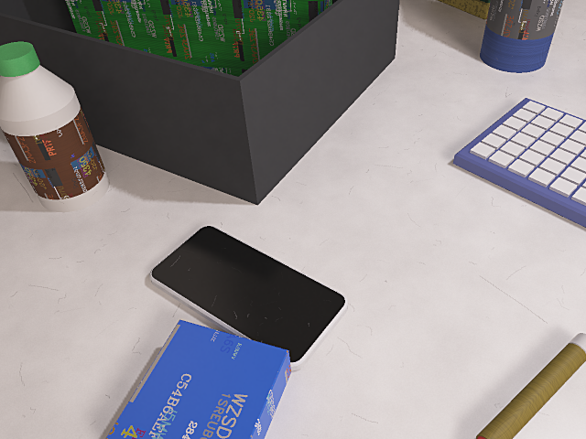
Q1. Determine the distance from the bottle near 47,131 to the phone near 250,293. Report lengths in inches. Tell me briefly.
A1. ~8.0 inches

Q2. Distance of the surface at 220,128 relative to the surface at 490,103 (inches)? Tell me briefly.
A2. Estimated: 12.0 inches.

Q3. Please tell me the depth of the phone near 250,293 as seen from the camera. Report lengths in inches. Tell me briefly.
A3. 14.9 inches, roughly.

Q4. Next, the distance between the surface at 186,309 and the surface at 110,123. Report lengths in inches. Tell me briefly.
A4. About 8.5 inches apart.

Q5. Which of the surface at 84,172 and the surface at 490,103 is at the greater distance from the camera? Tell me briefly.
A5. The surface at 490,103 lies farther out.

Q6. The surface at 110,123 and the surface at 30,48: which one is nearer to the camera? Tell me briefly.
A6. The surface at 30,48 is closest.

